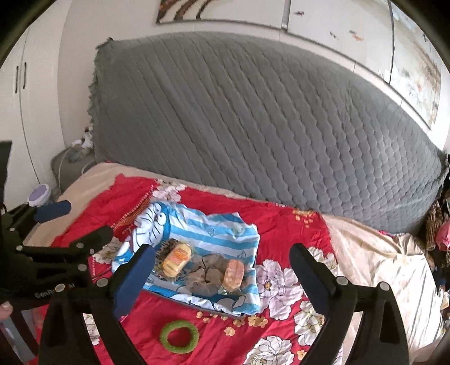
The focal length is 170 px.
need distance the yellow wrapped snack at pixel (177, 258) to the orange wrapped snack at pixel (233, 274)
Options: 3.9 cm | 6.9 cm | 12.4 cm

12.4 cm

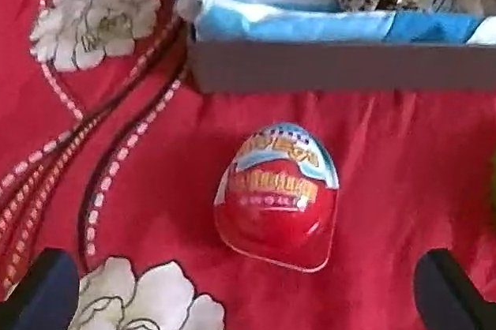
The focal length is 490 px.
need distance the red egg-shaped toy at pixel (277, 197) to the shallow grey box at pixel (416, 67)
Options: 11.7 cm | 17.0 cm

11.7 cm

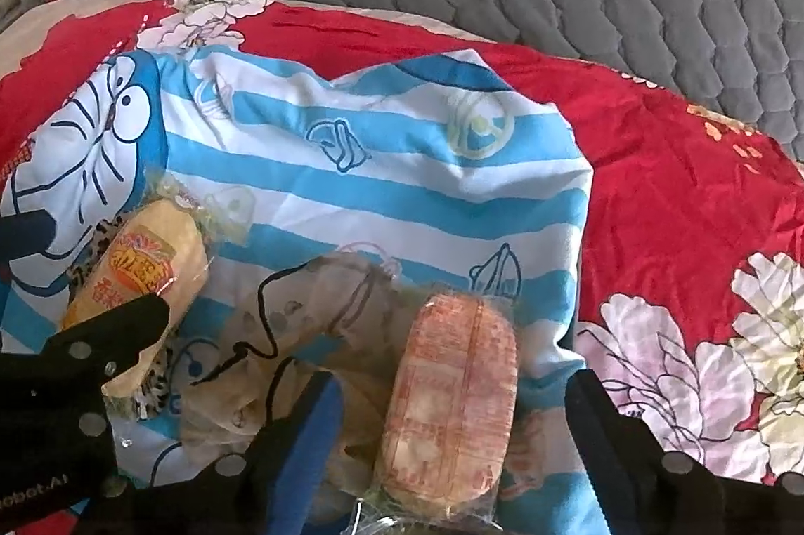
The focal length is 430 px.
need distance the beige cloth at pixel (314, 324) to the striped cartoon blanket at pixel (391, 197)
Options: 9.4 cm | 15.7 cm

9.4 cm

